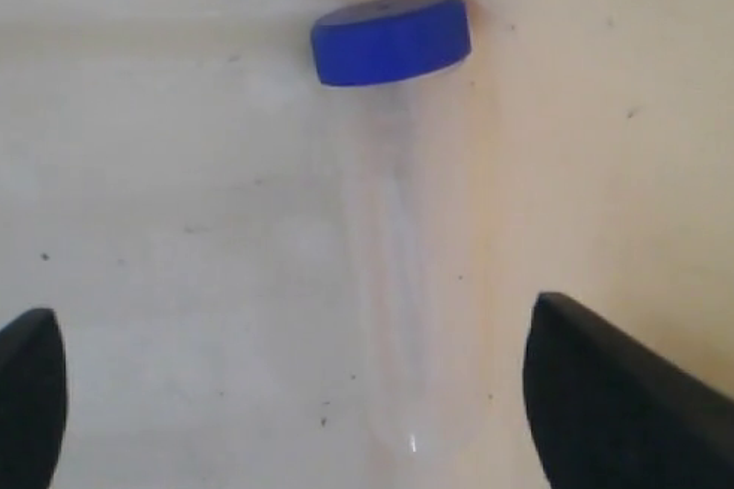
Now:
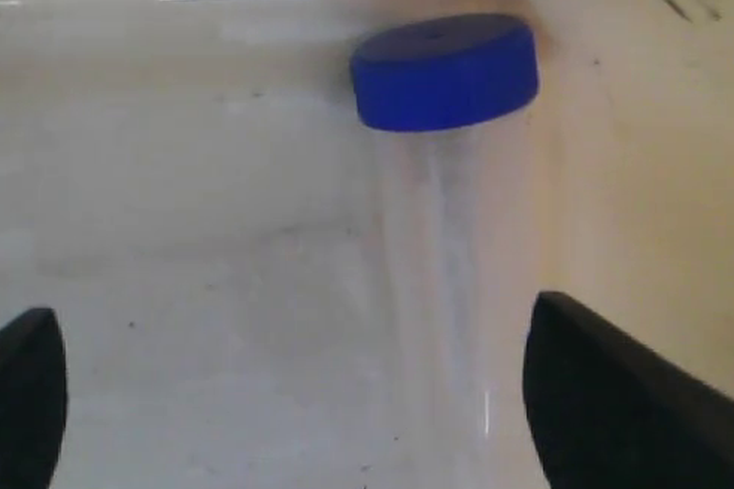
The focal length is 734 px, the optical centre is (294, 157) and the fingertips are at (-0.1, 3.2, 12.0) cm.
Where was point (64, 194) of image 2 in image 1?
[68, 145]
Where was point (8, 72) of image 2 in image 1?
[22, 33]
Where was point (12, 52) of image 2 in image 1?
[26, 16]
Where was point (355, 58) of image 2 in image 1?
[315, 26]
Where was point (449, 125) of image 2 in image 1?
[390, 80]
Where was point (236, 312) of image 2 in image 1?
[212, 254]
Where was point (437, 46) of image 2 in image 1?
[384, 14]
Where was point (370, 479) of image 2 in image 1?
[330, 412]
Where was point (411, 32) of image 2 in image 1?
[365, 5]
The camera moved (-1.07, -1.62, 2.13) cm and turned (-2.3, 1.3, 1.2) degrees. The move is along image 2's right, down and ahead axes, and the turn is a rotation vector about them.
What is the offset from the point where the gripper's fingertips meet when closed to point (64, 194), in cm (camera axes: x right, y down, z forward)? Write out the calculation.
Match in image 1: (68, 145)
Lens distortion: small
With the camera's turn undone = (68, 145) rotated by (2.3, -1.3, -1.2) degrees = (49, 120)
Shift in y = 120 - 194 = -74 px
Pixels from centre = 120 - 157 = -37 px
Depth = (focal length × move down - pixels from centre × move ahead) / shift = (734 × (-1.62) - (-37) × 2.13) / (-74) = (-1189.08 - (-78.81)) / (-74) = -1110.27 / (-74) = 15.0 cm
Right of the camera = (x - centre x) × depth / focal length = (64 - 294) × 15.0 / 734 = -4.7 cm
Down from the camera = (y - centre y) × depth / focal length = (194 - 157) × 15.0 / 734 = 0.8 cm
From the fingertips = (right, down, depth) - fingertips = (-4.7, 0.8, 15.0) - (-0.1, 3.2, 12.0) = (-4.6, -2.4, 3.0) cm
Between the fingers? no
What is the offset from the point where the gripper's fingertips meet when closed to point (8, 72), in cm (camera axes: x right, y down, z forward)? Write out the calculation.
Match in image 1: (22, 33)
Lens distortion: small
With the camera's turn undone = (22, 33) rotated by (2.3, -1.3, -1.2) degrees = (-2, 7)
Shift in y = 7 - 72 = -65 px
Pixels from centre = 7 - 157 = -150 px
Depth = (focal length × move down - pixels from centre × move ahead) / shift = (734 × (-1.62) - (-150) × 2.13) / (-65) = (-1189.08 - (-319.5)) / (-65) = -869.58 / (-65) = 13.4 cm
Right of the camera = (x - centre x) × depth / focal length = (8 - 294) × 13.4 / 734 = -5.2 cm
Down from the camera = (y - centre y) × depth / focal length = (72 - 157) × 13.4 / 734 = -1.6 cm
From the fingertips = (right, down, depth) - fingertips = (-5.2, -1.6, 13.4) - (-0.1, 3.2, 12.0) = (-5.1, -4.8, 1.4) cm
Between the fingers? no
